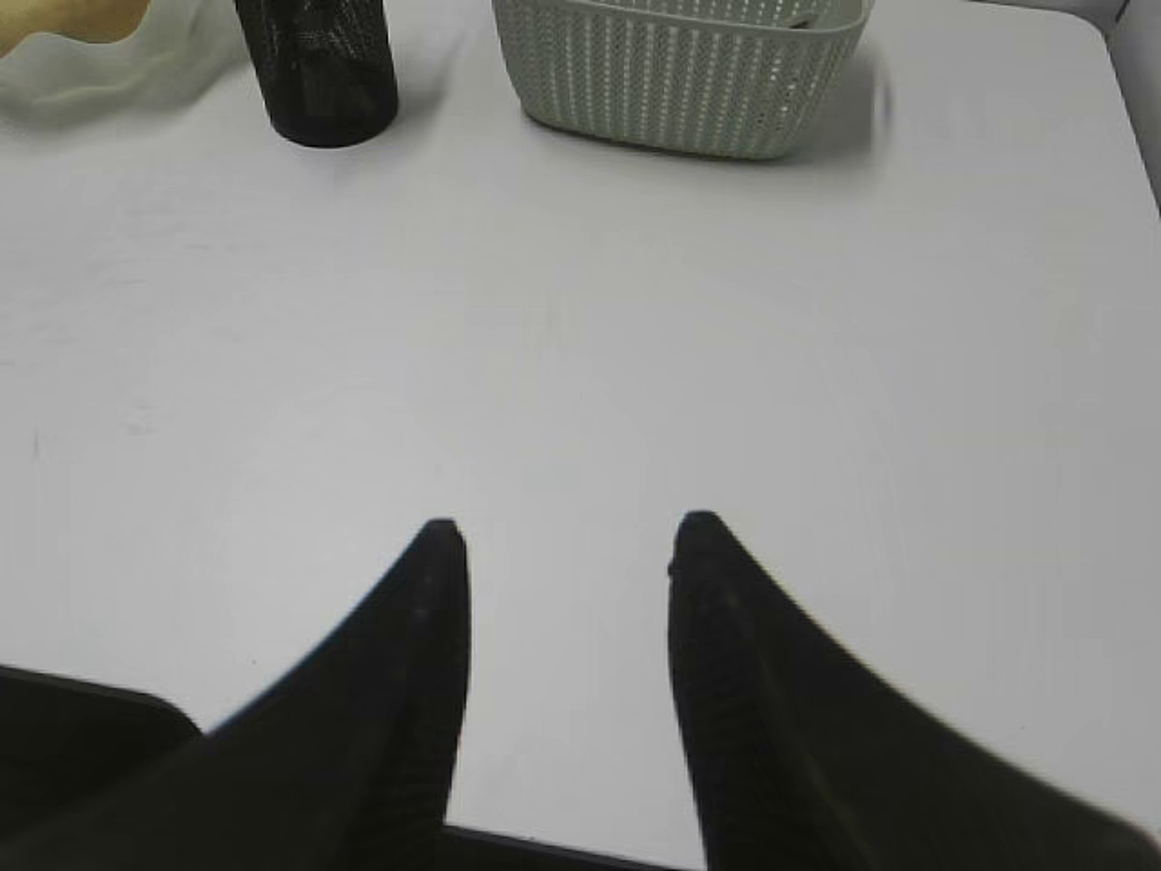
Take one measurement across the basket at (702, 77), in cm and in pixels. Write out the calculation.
True size ≈ 17.4 cm
Edge pixels: (512, 79), (835, 79)
Size in pixels = 835 − 512 = 323 px
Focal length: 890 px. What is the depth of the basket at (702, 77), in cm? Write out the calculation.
Distance = focal length × true size / size in pixels = 890 × 17.4 / 323 = 47.9 cm
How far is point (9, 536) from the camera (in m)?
0.36
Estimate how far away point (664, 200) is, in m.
0.49
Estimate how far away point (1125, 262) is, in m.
0.46
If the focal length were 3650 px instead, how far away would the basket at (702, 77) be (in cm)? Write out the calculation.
Distance = focal length × true size / size in pixels = 3650 × 17.4 / 323 = 196.6 cm
